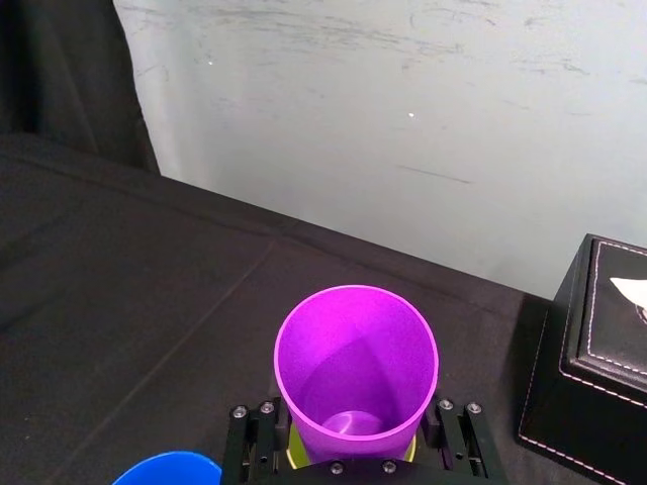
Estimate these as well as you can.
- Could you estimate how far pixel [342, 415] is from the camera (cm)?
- 20.0 cm
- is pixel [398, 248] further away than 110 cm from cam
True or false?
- false
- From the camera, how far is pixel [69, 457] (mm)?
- 265 mm
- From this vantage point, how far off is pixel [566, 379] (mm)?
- 212 mm
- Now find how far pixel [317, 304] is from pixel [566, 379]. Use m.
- 0.148 m
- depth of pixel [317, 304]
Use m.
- 0.166 m
